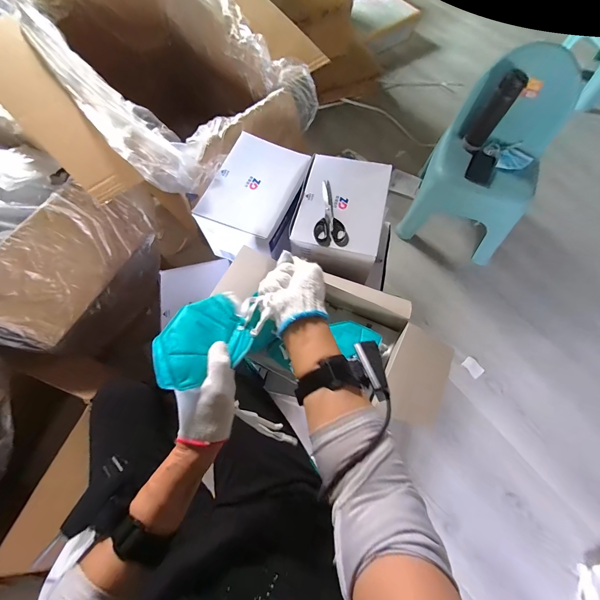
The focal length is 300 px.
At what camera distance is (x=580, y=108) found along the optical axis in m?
1.56

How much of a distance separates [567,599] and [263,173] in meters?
1.42

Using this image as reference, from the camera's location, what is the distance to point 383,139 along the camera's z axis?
5.343 feet

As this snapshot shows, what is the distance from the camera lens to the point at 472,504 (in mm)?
951

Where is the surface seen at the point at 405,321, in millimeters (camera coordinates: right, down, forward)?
(203, 41, 569)

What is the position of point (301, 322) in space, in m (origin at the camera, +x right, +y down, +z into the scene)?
(0.002, 0.028, 0.373)

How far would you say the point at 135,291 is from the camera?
88.6cm

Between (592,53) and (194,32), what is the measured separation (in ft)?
6.71

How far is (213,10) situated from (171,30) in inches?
9.61

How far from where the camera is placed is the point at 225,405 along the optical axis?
0.33m

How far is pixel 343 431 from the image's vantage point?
0.992 ft

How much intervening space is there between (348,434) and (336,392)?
0.04m

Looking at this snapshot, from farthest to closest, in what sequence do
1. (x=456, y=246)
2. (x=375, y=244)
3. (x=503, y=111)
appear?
(x=456, y=246) → (x=503, y=111) → (x=375, y=244)

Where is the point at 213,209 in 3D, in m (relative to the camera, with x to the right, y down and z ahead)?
(-0.193, -0.201, 0.658)

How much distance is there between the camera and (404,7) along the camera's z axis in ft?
6.02

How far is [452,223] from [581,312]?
0.98 m

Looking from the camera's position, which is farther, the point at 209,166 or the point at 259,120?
the point at 259,120

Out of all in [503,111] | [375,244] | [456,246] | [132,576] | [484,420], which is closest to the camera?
[132,576]

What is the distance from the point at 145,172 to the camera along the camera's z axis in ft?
2.24

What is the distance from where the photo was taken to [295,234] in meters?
0.65

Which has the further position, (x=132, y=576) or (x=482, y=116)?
(x=482, y=116)

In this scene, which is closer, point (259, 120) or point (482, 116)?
point (259, 120)

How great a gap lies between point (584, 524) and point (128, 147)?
1.61m
